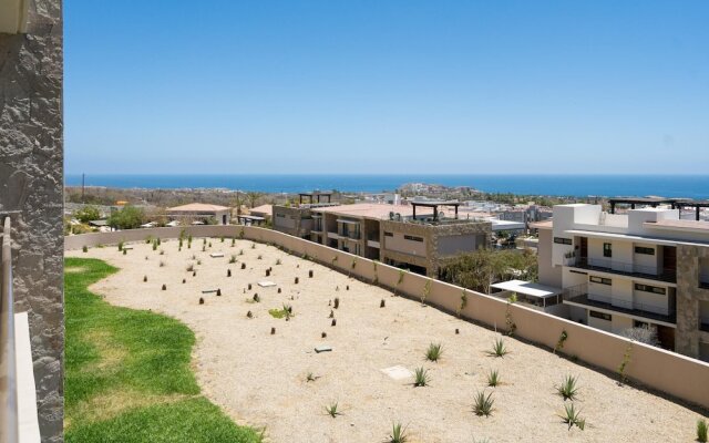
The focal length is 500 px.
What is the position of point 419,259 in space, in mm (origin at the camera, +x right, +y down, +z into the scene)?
(5227, 3082, 40562)

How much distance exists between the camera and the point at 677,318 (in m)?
26.9

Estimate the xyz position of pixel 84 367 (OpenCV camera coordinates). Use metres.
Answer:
(-6.31, 3.41, 11.77)

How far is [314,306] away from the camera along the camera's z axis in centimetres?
1822

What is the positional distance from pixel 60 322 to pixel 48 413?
677 millimetres

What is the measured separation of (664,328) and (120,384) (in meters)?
28.6

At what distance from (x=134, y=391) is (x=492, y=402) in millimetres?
7378

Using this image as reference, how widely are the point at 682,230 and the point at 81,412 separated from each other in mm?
29149

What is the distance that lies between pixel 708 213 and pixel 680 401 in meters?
45.4

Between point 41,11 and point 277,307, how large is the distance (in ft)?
49.3

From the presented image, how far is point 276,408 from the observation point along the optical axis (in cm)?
1001

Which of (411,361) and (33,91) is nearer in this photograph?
(33,91)

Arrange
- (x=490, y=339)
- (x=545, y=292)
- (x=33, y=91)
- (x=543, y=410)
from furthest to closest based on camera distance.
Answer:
(x=545, y=292) → (x=490, y=339) → (x=543, y=410) → (x=33, y=91)

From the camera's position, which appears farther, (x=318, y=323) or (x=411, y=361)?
(x=318, y=323)

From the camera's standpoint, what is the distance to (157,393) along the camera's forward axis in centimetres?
1040

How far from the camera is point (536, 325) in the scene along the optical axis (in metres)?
13.9

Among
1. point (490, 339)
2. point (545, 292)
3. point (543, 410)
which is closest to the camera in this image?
point (543, 410)

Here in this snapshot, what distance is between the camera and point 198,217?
61688 mm

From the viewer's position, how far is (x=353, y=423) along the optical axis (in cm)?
936

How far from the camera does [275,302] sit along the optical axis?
61.2 feet

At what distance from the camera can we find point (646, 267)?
2884 cm

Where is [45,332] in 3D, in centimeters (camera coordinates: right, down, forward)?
(-235, 85, 382)

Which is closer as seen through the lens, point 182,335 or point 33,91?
point 33,91
